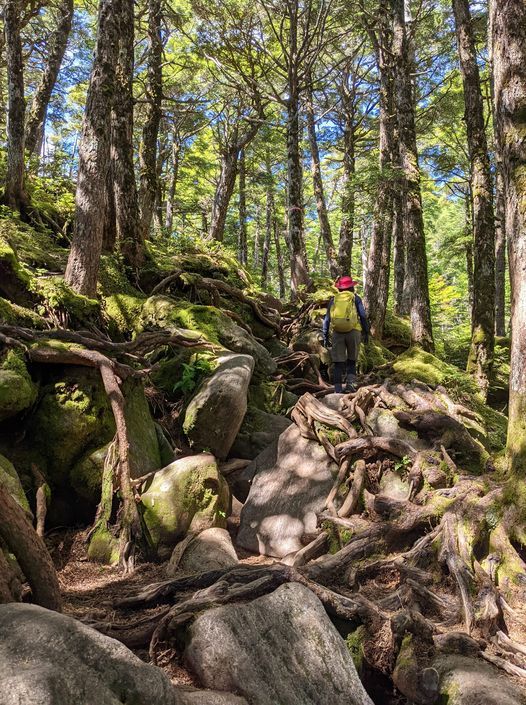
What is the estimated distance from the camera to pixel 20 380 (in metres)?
5.89

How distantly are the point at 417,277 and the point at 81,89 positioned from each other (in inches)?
963

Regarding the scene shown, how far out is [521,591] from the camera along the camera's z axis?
169 inches

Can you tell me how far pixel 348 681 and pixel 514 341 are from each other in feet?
12.0

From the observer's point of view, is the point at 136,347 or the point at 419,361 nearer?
the point at 136,347

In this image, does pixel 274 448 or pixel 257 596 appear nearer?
pixel 257 596

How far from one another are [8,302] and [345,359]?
240 inches

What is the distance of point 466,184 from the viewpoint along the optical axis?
26.4 meters

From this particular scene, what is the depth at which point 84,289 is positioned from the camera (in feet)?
28.2

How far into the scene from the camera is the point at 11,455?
20.0ft

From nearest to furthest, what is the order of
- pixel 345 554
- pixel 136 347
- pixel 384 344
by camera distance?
pixel 345 554
pixel 136 347
pixel 384 344

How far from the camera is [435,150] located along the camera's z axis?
26.1 meters

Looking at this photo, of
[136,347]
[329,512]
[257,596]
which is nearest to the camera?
[257,596]

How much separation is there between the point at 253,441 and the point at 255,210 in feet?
117

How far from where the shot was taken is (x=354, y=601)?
4.05 meters

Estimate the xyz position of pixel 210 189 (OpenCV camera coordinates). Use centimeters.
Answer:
(-386, -1199, 3506)

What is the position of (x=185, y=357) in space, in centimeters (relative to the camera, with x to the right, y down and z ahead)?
(-147, 10, 906)

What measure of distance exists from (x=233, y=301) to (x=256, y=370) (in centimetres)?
337

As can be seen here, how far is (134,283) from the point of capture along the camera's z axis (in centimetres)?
1117

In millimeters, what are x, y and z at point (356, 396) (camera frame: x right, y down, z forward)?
(1630, 767, 8305)

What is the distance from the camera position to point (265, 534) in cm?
650

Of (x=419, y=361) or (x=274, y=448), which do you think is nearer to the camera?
(x=274, y=448)

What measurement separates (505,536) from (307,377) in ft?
23.0
